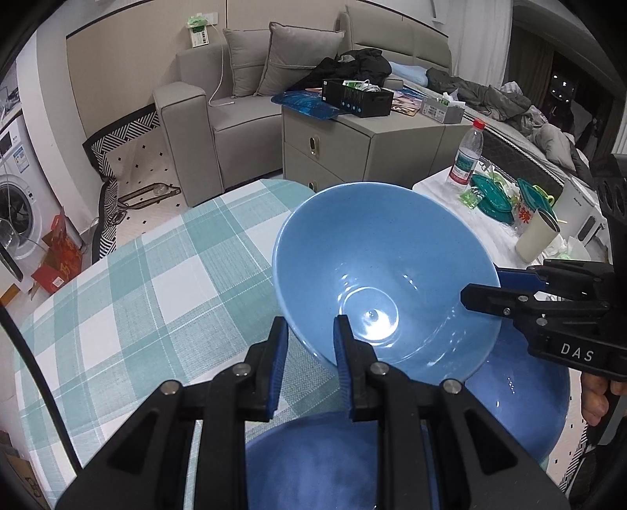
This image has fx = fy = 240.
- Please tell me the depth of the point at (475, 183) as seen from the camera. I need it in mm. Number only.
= 608
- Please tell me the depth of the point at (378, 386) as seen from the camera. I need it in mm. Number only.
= 71
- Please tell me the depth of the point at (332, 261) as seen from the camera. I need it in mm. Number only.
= 199
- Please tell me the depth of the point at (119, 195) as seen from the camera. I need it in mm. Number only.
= 1106
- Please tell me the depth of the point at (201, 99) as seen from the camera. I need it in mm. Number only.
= 657
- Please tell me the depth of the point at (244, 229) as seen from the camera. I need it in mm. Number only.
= 332
